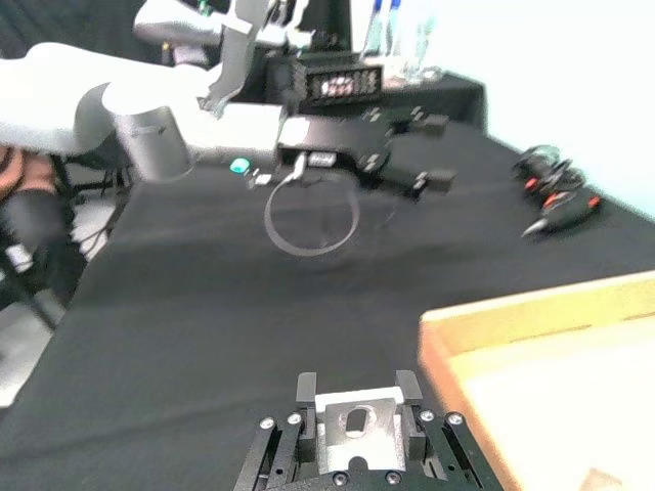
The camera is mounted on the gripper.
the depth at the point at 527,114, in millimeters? 1044 millimeters.
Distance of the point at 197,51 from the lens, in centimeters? Roughly 140.3 centimeters.
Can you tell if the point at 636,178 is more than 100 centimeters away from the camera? no
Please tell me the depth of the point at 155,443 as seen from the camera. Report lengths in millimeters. It's roughly 241 millimeters from the lens.
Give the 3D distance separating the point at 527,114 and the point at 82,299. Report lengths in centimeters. Close to 108.3 centimeters.
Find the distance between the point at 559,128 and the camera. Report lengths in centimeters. Depth: 94.3 centimeters.
